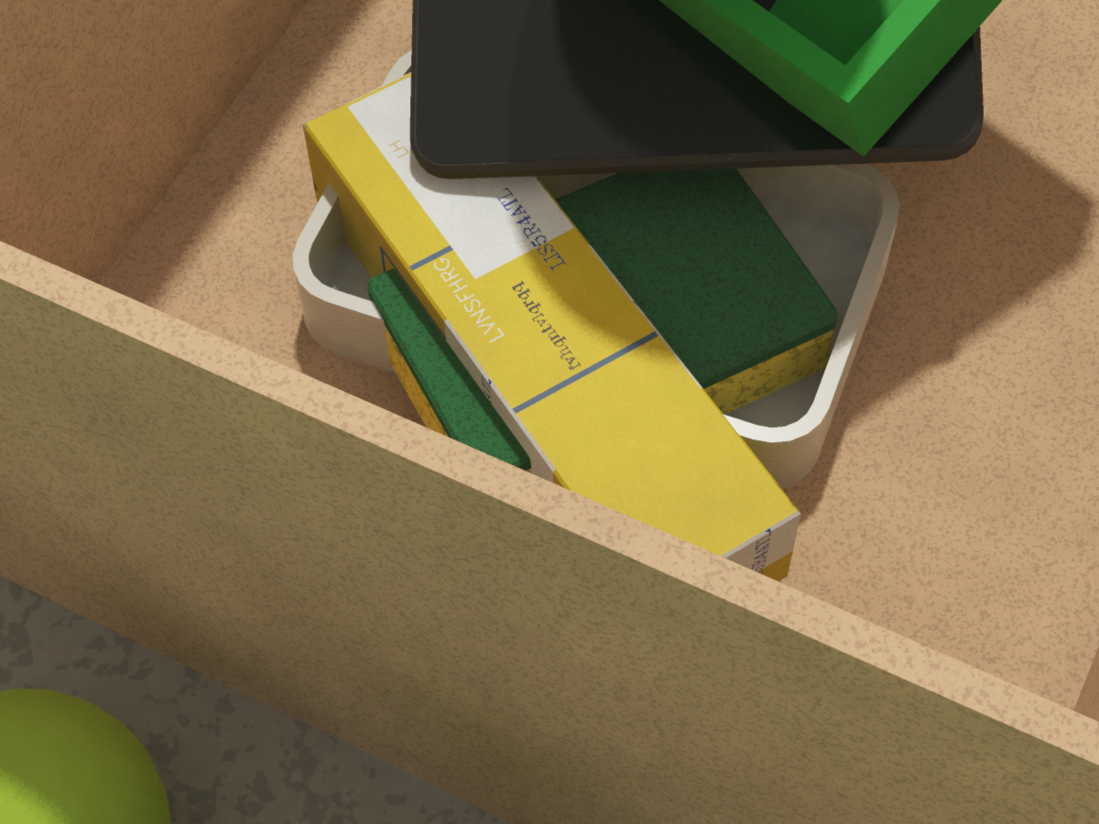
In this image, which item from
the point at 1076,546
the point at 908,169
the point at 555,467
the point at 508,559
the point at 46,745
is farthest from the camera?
the point at 908,169

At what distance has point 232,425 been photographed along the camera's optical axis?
1.178 ft

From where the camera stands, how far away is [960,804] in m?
0.343

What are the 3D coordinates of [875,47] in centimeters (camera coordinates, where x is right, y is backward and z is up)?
(7.8, -47.1, 8.7)

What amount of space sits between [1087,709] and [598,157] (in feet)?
0.603

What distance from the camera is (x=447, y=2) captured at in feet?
1.725

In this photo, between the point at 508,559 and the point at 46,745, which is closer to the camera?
the point at 508,559

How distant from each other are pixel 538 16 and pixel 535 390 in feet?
0.340

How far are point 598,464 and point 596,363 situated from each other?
0.029 meters

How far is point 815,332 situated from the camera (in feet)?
1.683

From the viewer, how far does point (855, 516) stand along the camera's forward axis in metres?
0.516

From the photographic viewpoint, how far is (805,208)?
1.841 ft

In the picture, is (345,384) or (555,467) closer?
(555,467)

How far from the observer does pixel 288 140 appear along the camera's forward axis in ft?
1.904

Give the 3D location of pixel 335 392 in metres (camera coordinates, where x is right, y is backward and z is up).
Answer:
(-0.037, -0.342, 0.003)

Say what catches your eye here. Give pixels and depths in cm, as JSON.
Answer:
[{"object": "box", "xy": [550, 337], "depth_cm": 49.9}]

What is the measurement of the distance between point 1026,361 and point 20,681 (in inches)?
10.97

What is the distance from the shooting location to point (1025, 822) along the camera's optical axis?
0.337 metres
